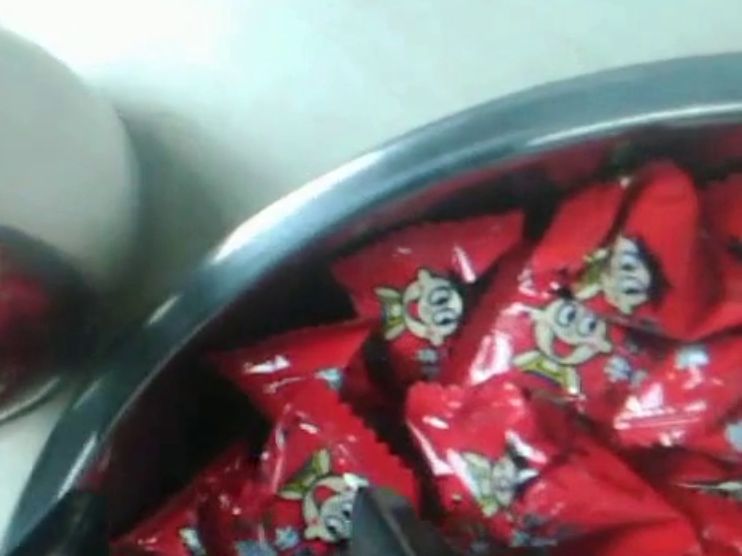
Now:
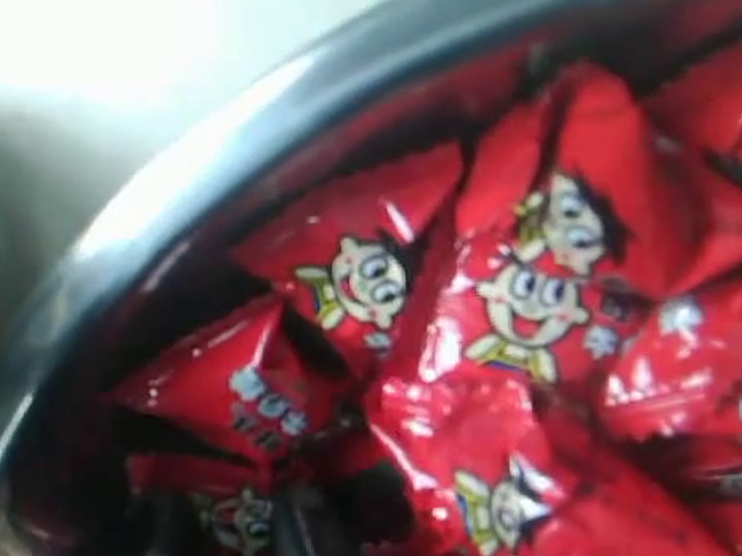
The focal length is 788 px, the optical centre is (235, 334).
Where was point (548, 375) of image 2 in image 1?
[572, 388]
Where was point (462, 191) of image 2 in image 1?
[536, 241]
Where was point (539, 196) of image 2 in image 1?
[604, 251]
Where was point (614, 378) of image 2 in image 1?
[633, 398]
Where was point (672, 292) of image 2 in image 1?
[689, 338]
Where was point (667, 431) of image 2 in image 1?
[667, 444]
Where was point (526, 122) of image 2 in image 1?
[602, 194]
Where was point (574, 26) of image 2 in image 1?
[657, 132]
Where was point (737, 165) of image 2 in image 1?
out of view
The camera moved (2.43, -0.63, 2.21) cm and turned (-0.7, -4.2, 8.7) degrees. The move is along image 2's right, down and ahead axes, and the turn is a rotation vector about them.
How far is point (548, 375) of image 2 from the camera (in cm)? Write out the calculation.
Match in image 1: (572, 388)
Lens distortion: small
Corrected for the turn = (572, 388) rotated by (0.7, 4.2, -8.7) degrees = (646, 322)
Shift in x = 646 − 548 = 98 px
Pixels from centre = 646 − 235 = 411 px
Depth = (focal length × move right − pixels from centre × move ahead) / shift = (788 × 2.43 − 411 × 2.21) / 98 = (1914.84 − 908.31) / 98 = 1006.53 / 98 = 10.3 cm
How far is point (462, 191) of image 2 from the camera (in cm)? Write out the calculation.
Match in image 1: (536, 241)
Lens distortion: small
Corrected for the turn = (536, 241) rotated by (0.7, 4.2, -8.7) degrees = (586, 178)
Shift in x = 586 − 462 = 124 px
Pixels from centre = 586 − 235 = 351 px
Depth = (focal length × move right − pixels from centre × move ahead) / shift = (788 × 2.43 − 351 × 2.21) / 124 = (1914.84 − 775.71) / 124 = 1139.13 / 124 = 9.2 cm
